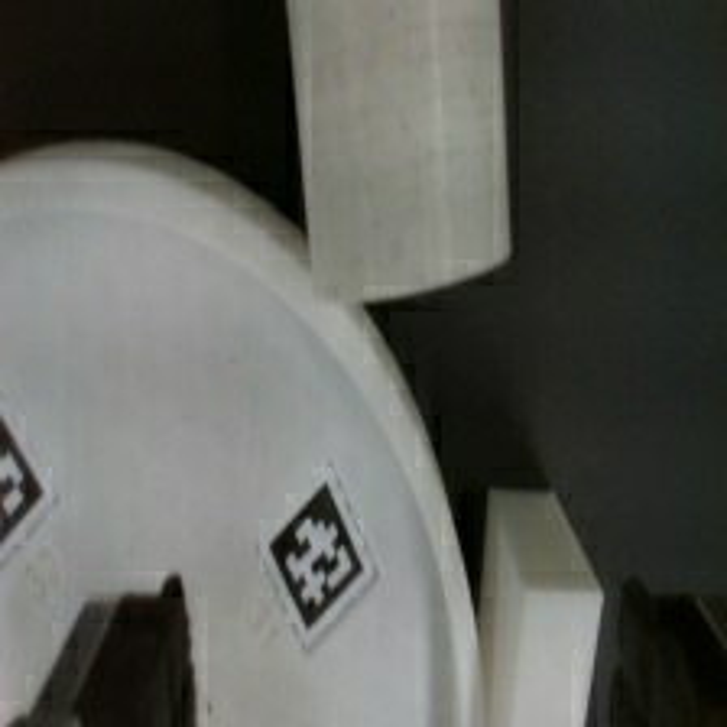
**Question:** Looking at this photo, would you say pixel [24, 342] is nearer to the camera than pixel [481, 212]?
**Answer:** no

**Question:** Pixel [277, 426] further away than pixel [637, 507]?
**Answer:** no

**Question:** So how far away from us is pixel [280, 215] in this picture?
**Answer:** about 13.4 centimetres

